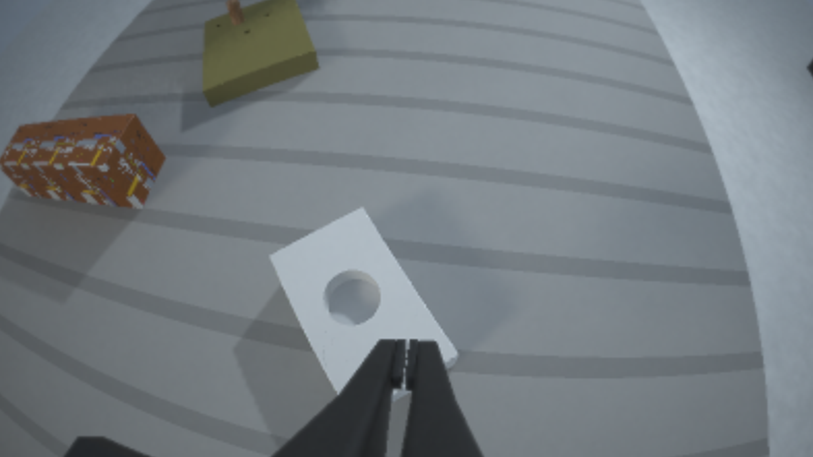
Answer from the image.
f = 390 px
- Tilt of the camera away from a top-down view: 29°
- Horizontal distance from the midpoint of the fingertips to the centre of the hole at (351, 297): 1.7 inches
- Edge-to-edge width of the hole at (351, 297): 1.0 inches
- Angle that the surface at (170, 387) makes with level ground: 0°
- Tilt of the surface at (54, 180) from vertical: 0°
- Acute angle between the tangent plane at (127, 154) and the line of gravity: 1°
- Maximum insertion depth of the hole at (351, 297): 0.5 inches
